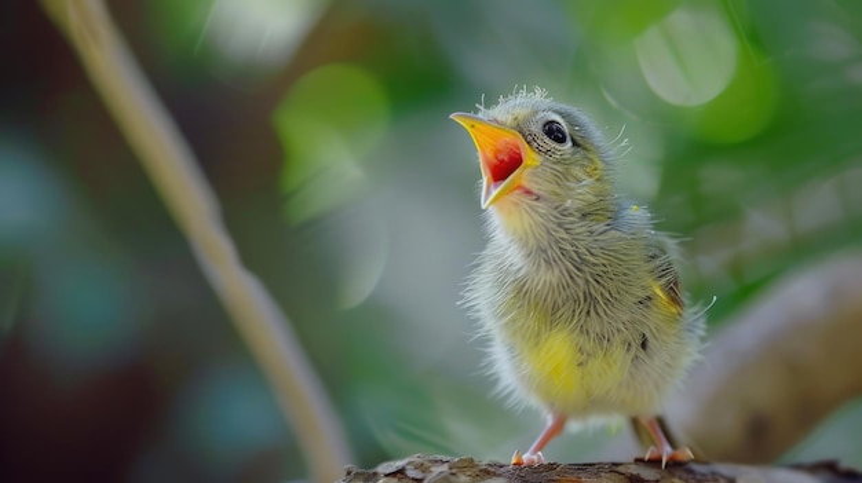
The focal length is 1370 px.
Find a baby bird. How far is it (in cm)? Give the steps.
Position in the image: (573, 277)
Endpoints: (512, 95), (647, 458)
Span in pixels = sqrt((647 - 512)^2 + (458 - 95)^2) = 387 px
True span: about 7.0 cm
Distance = focal length * true span / span in pixels = 1370 * 7.0 / 387 = 24.8 cm
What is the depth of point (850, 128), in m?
0.346
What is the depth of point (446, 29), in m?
0.364
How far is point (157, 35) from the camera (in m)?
0.364
